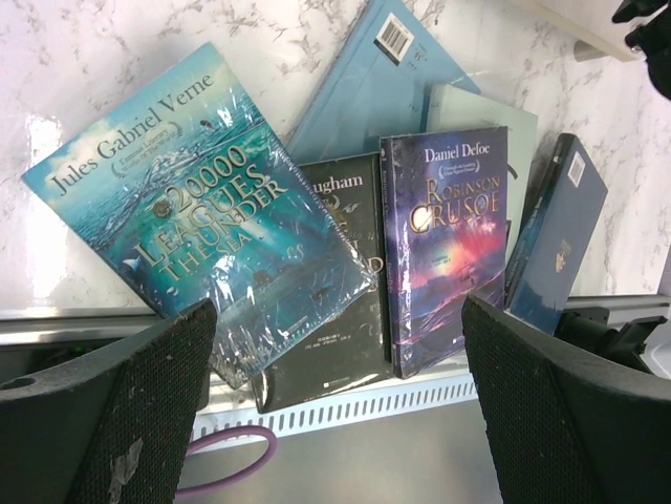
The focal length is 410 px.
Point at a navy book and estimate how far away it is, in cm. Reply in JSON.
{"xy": [444, 179], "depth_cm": 35.7}
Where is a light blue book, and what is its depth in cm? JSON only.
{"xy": [371, 97], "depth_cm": 37.2}
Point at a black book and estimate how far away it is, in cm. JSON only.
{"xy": [346, 356], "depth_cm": 38.4}
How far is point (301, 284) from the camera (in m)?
0.327
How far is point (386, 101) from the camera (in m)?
0.379
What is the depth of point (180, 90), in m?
0.270
